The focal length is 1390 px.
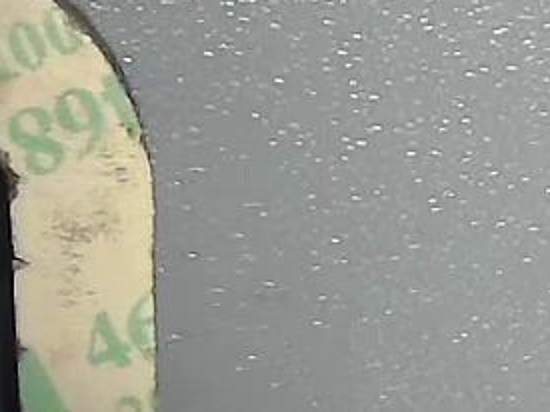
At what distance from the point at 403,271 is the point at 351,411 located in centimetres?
1.4

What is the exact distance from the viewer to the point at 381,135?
0.367ft

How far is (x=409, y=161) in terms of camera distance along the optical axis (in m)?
0.113

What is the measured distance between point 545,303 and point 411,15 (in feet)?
0.096

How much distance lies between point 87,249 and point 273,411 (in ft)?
0.082

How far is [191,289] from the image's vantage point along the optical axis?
11.4 centimetres

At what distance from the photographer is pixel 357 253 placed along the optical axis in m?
0.115

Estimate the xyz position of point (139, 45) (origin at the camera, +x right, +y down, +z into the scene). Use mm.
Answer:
(-10, -12, 106)

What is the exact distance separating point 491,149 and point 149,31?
0.098 feet

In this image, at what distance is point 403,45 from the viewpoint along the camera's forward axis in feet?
0.358

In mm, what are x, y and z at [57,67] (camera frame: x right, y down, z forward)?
(-16, -10, 100)

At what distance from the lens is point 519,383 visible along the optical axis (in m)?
0.122

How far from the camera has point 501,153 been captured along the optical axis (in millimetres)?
114

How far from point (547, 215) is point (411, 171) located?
13 mm

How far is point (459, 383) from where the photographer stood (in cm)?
12.2

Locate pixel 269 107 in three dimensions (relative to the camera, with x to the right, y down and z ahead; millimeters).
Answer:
(0, -8, 110)

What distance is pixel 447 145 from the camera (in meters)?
0.113
